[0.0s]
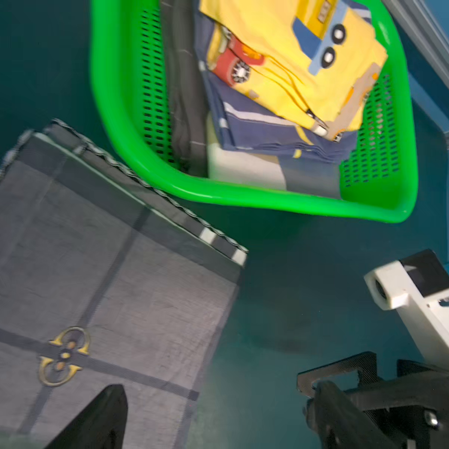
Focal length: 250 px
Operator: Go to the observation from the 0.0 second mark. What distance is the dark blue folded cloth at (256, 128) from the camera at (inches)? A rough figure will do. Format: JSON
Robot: {"result_in": 10}
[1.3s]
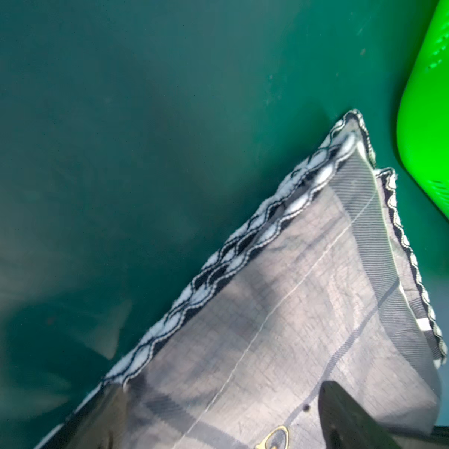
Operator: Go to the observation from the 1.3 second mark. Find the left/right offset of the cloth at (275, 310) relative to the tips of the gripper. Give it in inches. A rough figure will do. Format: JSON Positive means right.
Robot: {"right_in": 1}
